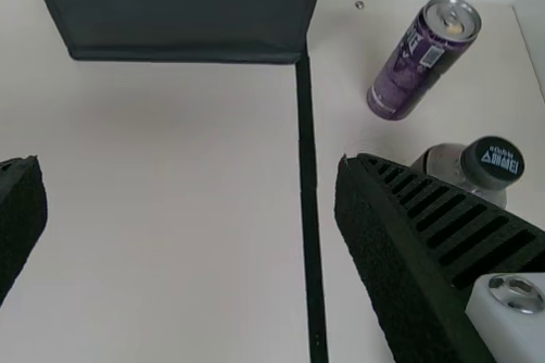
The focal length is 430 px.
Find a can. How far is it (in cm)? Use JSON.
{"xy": [416, 63], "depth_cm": 42.4}
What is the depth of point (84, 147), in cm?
48.9
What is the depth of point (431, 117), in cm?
52.5
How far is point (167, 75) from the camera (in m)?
0.535
